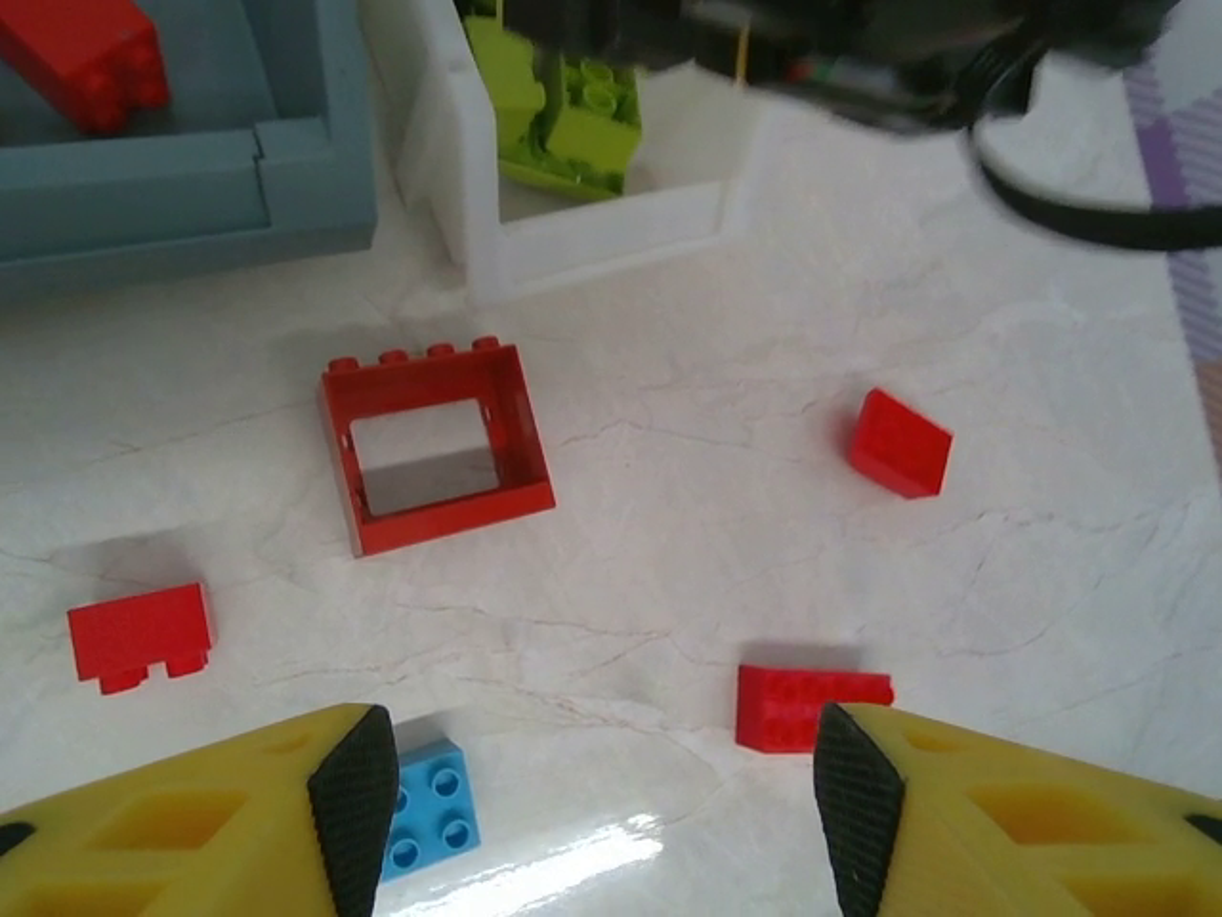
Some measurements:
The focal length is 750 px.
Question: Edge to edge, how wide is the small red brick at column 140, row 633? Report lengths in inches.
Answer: The true width of the small red brick at column 140, row 633 is 0.8 inches.

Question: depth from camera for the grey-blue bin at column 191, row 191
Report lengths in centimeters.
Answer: The estimated depth of the grey-blue bin at column 191, row 191 from the camera is 19.9 centimeters.

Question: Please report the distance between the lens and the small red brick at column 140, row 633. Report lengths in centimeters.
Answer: The distance from the camera to the small red brick at column 140, row 633 is 19.9 centimeters.

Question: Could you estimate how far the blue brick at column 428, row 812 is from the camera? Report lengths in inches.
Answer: The camera is separated from the blue brick at column 428, row 812 by 9.1 inches.

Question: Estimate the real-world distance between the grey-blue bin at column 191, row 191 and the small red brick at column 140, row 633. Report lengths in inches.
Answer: The actual distance between the grey-blue bin at column 191, row 191 and the small red brick at column 140, row 633 is close to 4.7 inches.

